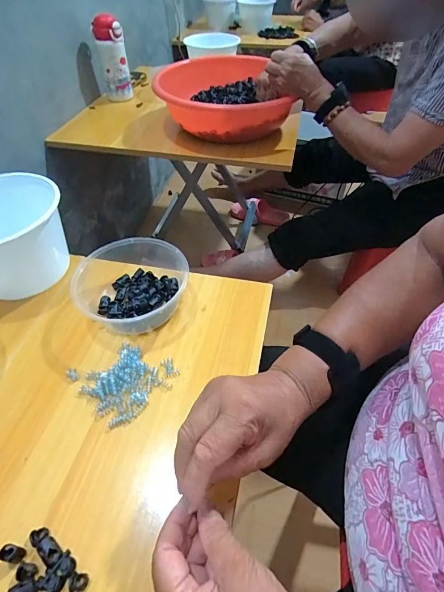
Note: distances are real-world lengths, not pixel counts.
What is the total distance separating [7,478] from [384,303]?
0.398 m

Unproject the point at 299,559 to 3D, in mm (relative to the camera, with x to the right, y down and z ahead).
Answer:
(150, 509, 701)

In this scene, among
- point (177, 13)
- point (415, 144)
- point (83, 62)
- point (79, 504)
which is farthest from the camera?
point (177, 13)

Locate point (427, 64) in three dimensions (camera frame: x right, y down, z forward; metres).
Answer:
(0.399, -0.449, 0.638)

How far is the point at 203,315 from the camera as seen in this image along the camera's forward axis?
46.3 cm

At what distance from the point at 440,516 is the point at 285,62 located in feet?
2.353

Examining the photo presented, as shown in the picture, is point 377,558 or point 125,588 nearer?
point 377,558

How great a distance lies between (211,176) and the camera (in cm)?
144.5

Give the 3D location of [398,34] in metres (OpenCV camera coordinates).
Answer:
(0.468, -0.692, 0.865)

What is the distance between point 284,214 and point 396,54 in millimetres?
836

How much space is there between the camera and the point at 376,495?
10.85 inches

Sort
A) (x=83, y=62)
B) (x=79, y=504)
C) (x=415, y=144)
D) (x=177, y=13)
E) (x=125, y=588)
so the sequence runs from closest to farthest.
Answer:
(x=125, y=588)
(x=79, y=504)
(x=415, y=144)
(x=83, y=62)
(x=177, y=13)

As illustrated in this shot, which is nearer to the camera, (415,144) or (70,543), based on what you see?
(70,543)

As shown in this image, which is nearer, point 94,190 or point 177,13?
point 94,190

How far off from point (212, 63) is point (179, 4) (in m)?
0.780

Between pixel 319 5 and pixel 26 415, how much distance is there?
5.705 feet

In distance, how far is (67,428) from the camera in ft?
1.238

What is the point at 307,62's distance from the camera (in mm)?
634

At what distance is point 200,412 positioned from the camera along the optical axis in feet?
0.915

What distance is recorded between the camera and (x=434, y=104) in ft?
1.904

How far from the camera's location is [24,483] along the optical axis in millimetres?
345

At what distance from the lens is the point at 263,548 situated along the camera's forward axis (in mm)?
718

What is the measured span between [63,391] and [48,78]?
0.775 m
